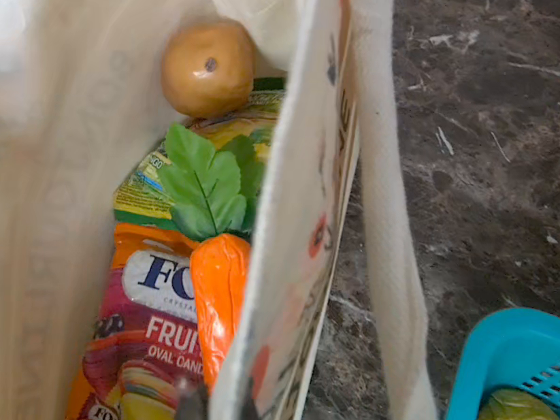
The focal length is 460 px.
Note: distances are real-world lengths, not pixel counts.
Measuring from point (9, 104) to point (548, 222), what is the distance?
15.38 inches

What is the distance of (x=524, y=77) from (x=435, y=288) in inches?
7.78

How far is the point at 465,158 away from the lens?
415 millimetres

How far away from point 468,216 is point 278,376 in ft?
1.118

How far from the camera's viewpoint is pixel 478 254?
391 millimetres

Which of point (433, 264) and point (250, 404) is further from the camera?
point (433, 264)

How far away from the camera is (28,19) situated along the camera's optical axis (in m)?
0.148

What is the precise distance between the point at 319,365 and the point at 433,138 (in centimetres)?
20.6

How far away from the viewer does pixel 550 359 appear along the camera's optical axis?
29.2 centimetres

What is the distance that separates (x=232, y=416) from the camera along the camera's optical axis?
0.244 feet

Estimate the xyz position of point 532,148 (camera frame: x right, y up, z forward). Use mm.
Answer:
(207, 51, 411)

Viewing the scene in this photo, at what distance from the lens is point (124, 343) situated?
216mm

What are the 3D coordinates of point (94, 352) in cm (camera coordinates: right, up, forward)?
(-9.1, -6.3, 21.8)

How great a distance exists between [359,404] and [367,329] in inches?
1.99

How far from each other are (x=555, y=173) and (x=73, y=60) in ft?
1.250

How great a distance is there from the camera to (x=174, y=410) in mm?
208

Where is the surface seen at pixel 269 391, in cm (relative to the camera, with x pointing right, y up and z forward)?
(-0.3, -3.2, 9.3)

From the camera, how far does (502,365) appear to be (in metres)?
0.309

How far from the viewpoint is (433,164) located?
416mm
